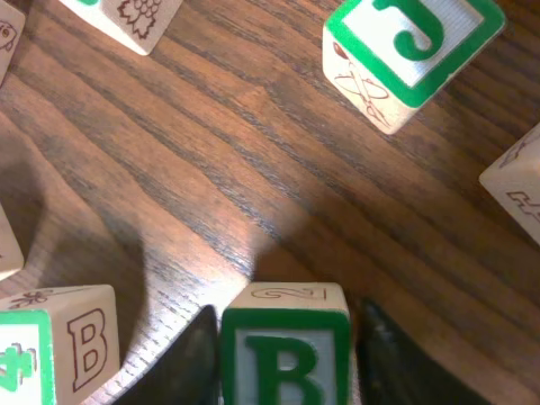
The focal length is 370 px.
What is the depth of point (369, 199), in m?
0.112
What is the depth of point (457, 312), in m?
0.108
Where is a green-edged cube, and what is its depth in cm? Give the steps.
Location: (285, 321)
Edge pixels: (222, 343), (350, 343)
Span in the image = 350 - 222 = 128 px
Physical span ≈ 2.9 cm
Distance = focal length · physical span / span in the image = 370 · 2.9 / 128 = 8.4 cm
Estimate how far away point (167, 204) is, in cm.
12.0
